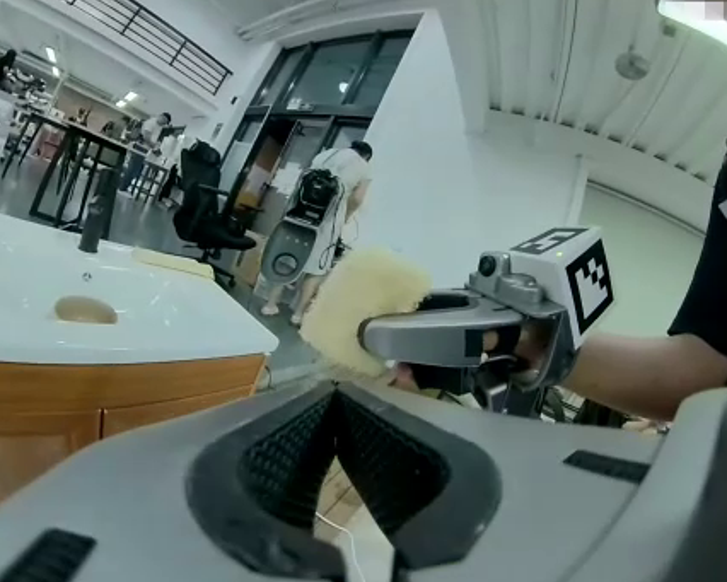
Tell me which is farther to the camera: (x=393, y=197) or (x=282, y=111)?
(x=282, y=111)

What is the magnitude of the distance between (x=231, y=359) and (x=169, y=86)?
676.5cm

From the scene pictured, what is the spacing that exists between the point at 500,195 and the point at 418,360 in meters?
2.573

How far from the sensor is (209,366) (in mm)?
370

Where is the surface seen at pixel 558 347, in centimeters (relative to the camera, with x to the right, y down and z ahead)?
(12.7, 3.9, 14.9)

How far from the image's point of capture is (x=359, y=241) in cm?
277.1

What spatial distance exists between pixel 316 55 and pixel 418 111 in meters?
3.361

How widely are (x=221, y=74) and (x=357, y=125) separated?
4.369 metres

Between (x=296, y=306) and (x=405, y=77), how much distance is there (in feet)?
10.235

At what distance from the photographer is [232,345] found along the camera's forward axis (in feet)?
1.364

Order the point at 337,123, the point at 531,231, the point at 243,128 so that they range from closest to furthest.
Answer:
1. the point at 531,231
2. the point at 337,123
3. the point at 243,128

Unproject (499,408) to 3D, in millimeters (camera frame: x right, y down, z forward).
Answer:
(103, 91, 181)

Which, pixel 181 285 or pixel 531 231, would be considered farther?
pixel 531 231

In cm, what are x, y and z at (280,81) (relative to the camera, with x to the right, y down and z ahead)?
(-166.0, -437.6, 413.4)

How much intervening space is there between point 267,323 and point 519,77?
2867 mm

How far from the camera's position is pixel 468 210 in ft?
7.631

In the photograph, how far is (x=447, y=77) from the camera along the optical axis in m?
2.395

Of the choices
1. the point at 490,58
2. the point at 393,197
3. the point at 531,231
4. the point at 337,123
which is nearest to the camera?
the point at 490,58

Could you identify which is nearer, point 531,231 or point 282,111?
point 531,231

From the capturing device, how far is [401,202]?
259.7 centimetres

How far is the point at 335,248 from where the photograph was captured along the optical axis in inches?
76.31

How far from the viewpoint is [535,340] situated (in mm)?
167

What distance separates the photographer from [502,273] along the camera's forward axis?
0.632ft
